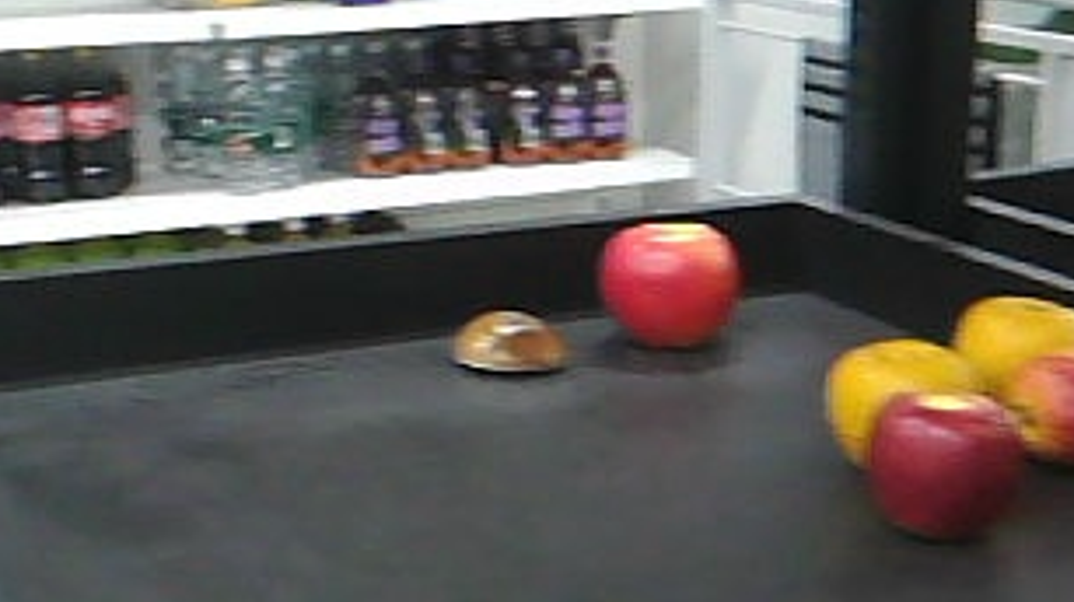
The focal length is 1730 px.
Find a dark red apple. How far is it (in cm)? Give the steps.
Position in the image: (949, 460)
Endpoints: (869, 467), (1023, 467)
Apparent size = 1023 − 869 = 154 px
True size ≈ 7.7 cm
Depth = focal length × true size ÷ apparent size = 1730 × 7.7 ÷ 154 = 86.5 cm
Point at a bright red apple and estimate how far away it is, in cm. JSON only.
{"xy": [1072, 400], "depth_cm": 97.7}
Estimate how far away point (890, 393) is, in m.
0.956
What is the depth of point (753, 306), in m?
1.315
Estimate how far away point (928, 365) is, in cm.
97.6
